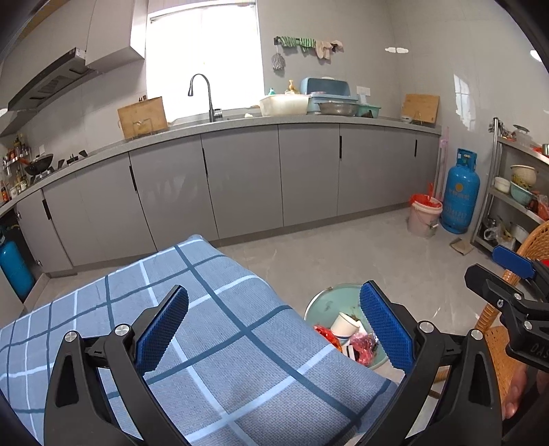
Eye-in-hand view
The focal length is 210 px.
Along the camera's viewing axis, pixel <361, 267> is 111.2 centimeters out.
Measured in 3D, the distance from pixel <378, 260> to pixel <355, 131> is 83.6 centimeters.
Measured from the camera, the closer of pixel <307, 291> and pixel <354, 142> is pixel <307, 291>.
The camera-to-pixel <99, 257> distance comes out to 111.4 centimeters.
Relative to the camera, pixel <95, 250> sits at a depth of 108.5 centimeters.
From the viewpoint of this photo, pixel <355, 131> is 121.7 centimeters away.
